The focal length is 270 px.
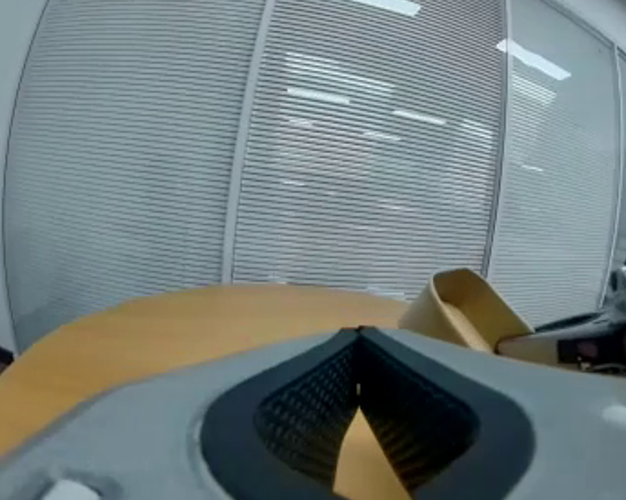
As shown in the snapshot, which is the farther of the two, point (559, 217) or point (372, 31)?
point (559, 217)

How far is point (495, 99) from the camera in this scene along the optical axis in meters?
0.933

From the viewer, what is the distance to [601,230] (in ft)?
3.730

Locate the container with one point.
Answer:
(468, 308)

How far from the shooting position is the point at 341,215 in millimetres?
1012

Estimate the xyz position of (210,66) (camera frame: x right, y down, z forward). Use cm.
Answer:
(-40.5, -64.8, 85.8)

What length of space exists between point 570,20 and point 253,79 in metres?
1.906

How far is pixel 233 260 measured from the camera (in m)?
1.025

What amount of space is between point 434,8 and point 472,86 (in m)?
0.403

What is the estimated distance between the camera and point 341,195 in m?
0.995

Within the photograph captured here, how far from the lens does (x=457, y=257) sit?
108.8cm

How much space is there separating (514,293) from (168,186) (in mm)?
1592

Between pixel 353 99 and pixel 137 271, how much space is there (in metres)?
1.054

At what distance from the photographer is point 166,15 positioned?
0.795 m

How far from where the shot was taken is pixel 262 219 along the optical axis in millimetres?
996

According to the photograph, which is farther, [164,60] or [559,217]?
[559,217]

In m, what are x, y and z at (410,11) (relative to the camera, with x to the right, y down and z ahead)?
(0.374, -0.992, 0.826)
